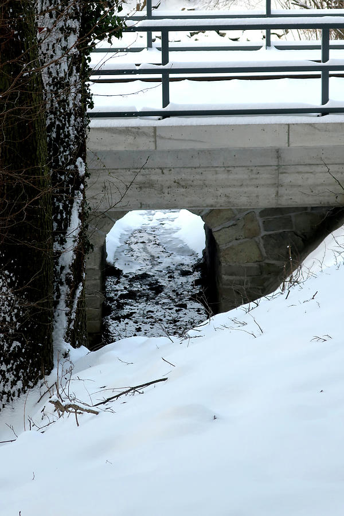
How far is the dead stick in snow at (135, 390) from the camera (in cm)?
550.8
